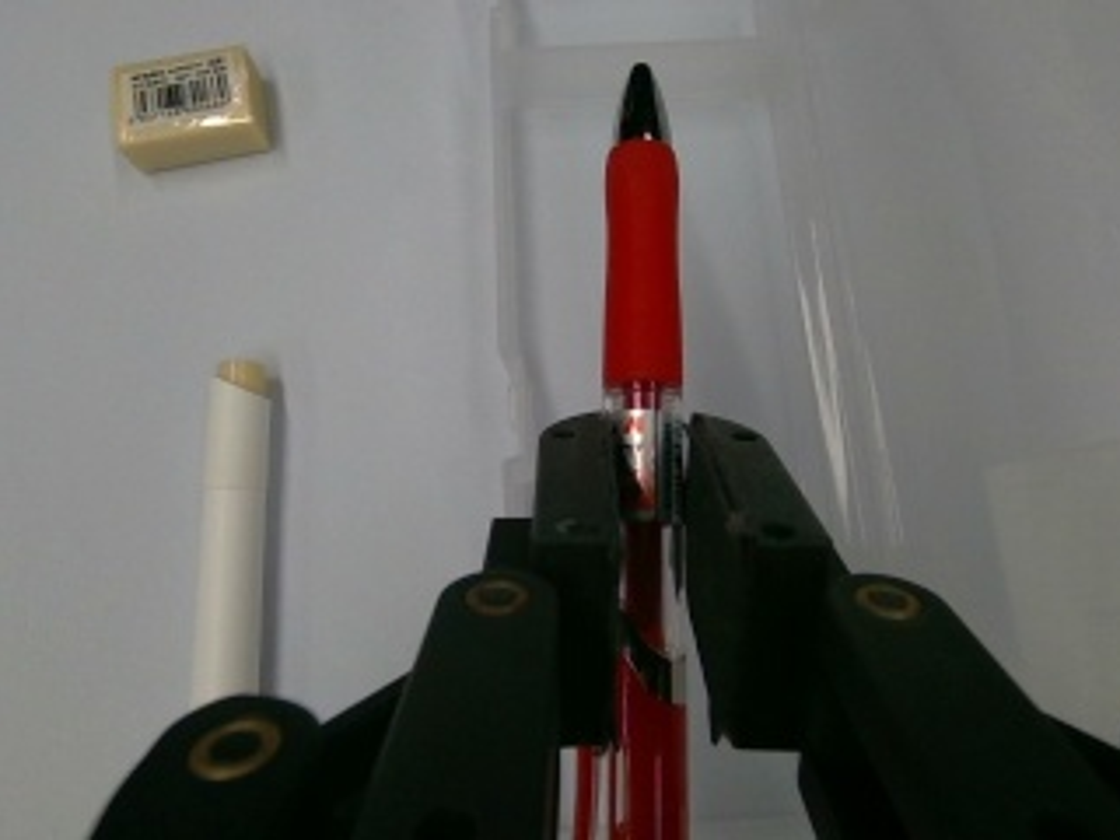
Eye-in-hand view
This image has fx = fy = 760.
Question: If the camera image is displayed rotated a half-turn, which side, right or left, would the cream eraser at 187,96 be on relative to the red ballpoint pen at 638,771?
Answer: right

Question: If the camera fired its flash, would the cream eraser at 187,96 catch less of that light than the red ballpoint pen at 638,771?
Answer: yes

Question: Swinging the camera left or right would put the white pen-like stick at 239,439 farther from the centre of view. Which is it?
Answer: right

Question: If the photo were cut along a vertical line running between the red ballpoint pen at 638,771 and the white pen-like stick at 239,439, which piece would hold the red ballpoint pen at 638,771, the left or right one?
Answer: right

